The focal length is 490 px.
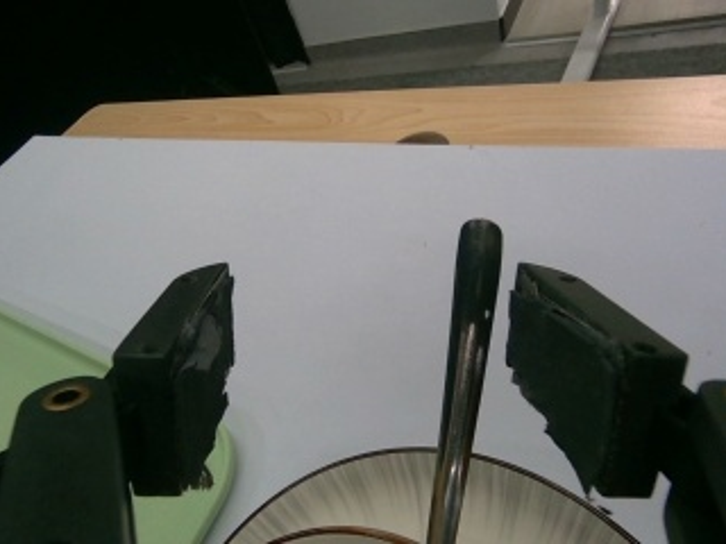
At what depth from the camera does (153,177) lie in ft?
1.473

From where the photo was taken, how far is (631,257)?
0.809 ft

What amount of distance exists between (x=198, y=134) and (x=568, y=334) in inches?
20.15

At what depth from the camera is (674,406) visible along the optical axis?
0.233 ft

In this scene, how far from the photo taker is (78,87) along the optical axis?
112.6 cm

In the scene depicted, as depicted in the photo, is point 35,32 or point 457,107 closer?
point 457,107

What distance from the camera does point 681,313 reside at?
22.2 centimetres

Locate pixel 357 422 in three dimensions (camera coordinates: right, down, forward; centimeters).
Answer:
(-0.3, 7.2, 23.6)

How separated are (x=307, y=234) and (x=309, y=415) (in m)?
0.131

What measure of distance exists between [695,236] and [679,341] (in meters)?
0.059

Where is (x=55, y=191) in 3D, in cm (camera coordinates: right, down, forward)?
(-32.3, -8.5, 49.6)

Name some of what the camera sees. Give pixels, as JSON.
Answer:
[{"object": "spoon", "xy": [463, 375]}]

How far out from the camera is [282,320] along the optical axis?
290mm

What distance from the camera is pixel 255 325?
0.294 m

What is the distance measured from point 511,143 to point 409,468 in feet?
0.825

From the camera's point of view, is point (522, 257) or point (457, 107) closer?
point (522, 257)

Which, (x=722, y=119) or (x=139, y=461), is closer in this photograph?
(x=139, y=461)

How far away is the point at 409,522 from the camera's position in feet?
0.591
